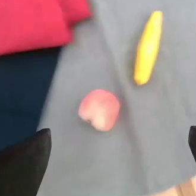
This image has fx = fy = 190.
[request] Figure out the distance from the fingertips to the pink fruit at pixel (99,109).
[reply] Distance is 4 cm.
